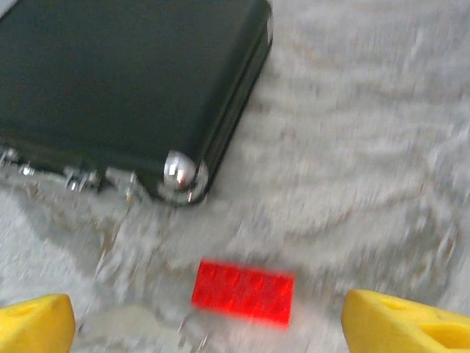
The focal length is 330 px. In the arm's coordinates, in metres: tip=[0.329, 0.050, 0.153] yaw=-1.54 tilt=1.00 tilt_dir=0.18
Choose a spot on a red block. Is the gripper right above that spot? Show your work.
Red block: at (245, 292)
Going straight down, the gripper lands at: (256, 347)
Gap right in the image ≈ -0.002 m
Gap up in the image ≈ 0.030 m
Image right, in the arm's axes = (cos(yaw), sin(yaw)) = (cos(-1.54), sin(-1.54)) = (0.031, -1.000)
Image up, in the arm's axes = (-sin(yaw), cos(yaw)) = (1.000, 0.031)
Move = gap right × image right + gap up × image up = -0.002 × (0.031, -1.000) + 0.030 × (1.000, 0.031) = (0.030, 0.003) m
New position = tip + move = (0.329, 0.050) + (0.030, 0.003) = (0.359, 0.053) m
Distance to move = √(0.030² + 0.003²) = 0.030 m
Lined up (within 0.02 m)? 0.030 ≥ 0.02, so no
